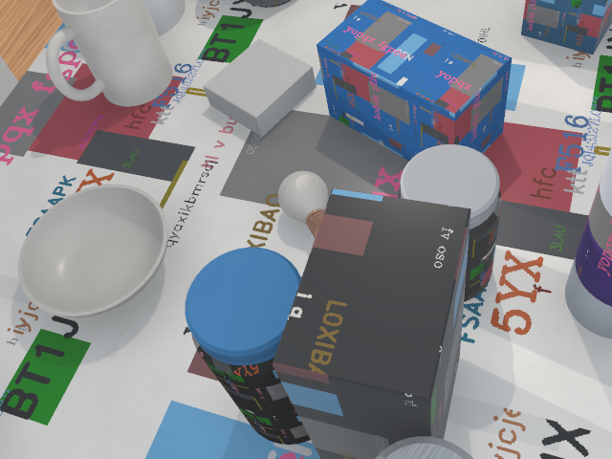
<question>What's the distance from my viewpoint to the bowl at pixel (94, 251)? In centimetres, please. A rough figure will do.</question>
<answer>Approx. 52 centimetres</answer>
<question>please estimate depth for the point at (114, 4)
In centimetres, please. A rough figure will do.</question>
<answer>Approx. 53 centimetres</answer>
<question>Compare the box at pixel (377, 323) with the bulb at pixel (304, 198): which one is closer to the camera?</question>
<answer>The box</answer>
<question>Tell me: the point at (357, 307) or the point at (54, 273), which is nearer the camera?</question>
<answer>The point at (357, 307)</answer>
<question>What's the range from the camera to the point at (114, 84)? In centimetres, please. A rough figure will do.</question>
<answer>Approx. 59 centimetres</answer>
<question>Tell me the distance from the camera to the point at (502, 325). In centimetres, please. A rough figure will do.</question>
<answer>Approx. 44 centimetres</answer>
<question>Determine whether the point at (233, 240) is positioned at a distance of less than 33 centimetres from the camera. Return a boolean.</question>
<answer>False</answer>
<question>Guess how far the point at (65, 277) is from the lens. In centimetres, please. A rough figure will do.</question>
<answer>Approx. 51 centimetres</answer>
